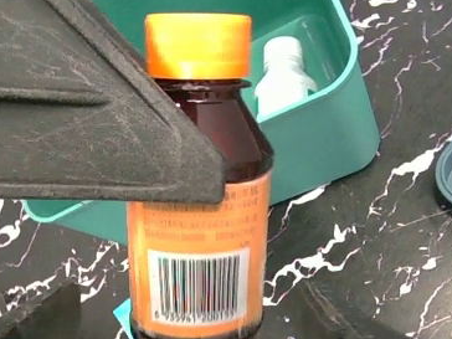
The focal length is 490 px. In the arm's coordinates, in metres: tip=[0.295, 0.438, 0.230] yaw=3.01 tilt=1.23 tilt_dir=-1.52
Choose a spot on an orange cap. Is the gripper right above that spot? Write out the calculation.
Orange cap: at (189, 45)
Spot straight below the gripper: (186, 290)
Error right in the image ≈ 0.025 m
Error up in the image ≈ 0.051 m
Image right, in the arm's axes = (cos(yaw), sin(yaw)) = (cos(3.01), sin(3.01)) = (-0.991, 0.131)
Image up, in the arm's axes = (-sin(yaw), cos(yaw)) = (-0.131, -0.991)
Move = error right × image right + error up × image up = 0.025 × (-0.991, 0.131) + 0.051 × (-0.131, -0.991) = (-0.031, -0.047) m
New position = tip + move = (0.295, 0.438) + (-0.031, -0.047) = (0.264, 0.391) m
Length of the move = √((-0.031)² + (-0.047)²) = 0.056 m
Lined up (within 0.02 m)? 0.056 ≥ 0.02, so no
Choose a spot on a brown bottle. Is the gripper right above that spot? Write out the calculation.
Brown bottle: at (196, 255)
Spot straight below the gripper: (186, 290)
Error right in the image ≈ 0.012 m
Error up in the image ≈ 0.006 m
Image right, in the arm's axes = (cos(yaw), sin(yaw)) = (cos(3.01), sin(3.01)) = (-0.991, 0.131)
Image up, in the arm's axes = (-sin(yaw), cos(yaw)) = (-0.131, -0.991)
Move = error right × image right + error up × image up = 0.012 × (-0.991, 0.131) + 0.006 × (-0.131, -0.991) = (-0.013, -0.004) m
New position = tip + move = (0.295, 0.438) + (-0.013, -0.004) = (0.282, 0.434) m
Length of the move = √((-0.013)² + (-0.004)²) = 0.014 m
Lined up (within 0.02 m)? 0.014 < 0.02, so yes
